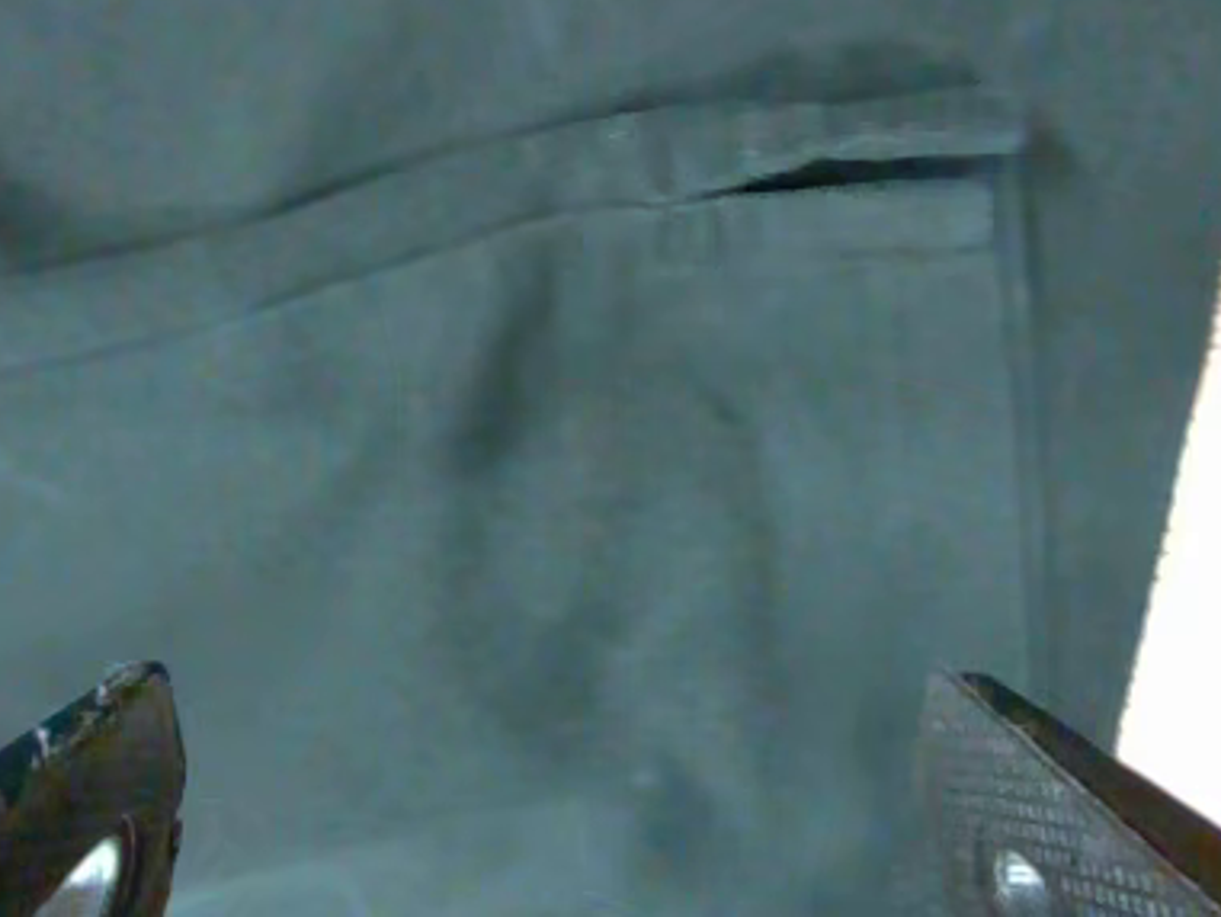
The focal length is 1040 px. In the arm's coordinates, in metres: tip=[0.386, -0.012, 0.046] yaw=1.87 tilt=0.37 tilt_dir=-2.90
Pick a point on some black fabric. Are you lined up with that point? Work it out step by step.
Black fabric: at (395, 232)
Where the gripper would land: (565, 552)
Gap right in the image ≈ -0.024 m
Gap up in the image ≈ 0.046 m
Image right, in the arm's axes = (cos(yaw), sin(yaw)) = (cos(1.87), sin(1.87)) = (-0.295, 0.956)
Image up, in the arm's axes = (-sin(yaw), cos(yaw)) = (-0.956, -0.295)
Move = gap right × image right + gap up × image up = -0.024 × (-0.295, 0.956) + 0.046 × (-0.956, -0.295) = (-0.037, -0.037) m
New position = tip + move = (0.386, -0.012) + (-0.037, -0.037) = (0.349, -0.049) m
Length of the move = √((-0.037)² + (-0.037)²) = 0.052 m
Lined up (within 0.02 m)? 0.052 ≥ 0.02, so no
